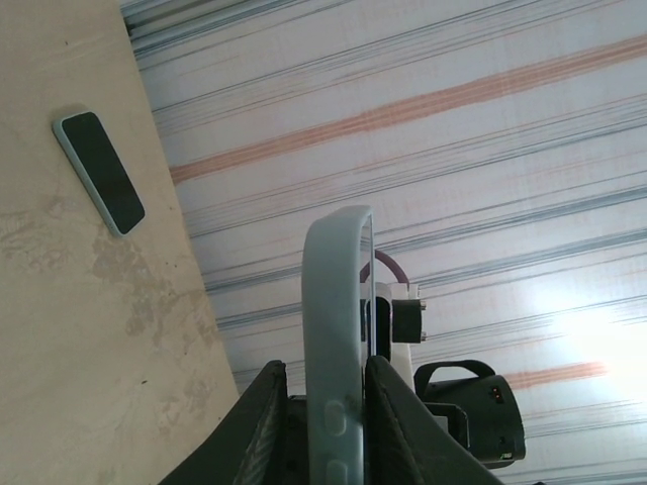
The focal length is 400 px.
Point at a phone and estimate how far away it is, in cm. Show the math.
Pixel: (82, 135)
Edge pixels: (71, 115), (132, 228)
Size in the image = √((132 - 71)² + (228 - 115)²) = 128 px
Physical size ≈ 14.7 cm
Distance = focal length · physical size / size in the image = 400 · 14.7 / 128 = 45.9 cm
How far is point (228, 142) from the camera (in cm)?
70.3
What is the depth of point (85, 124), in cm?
46.1
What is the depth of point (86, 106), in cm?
48.7
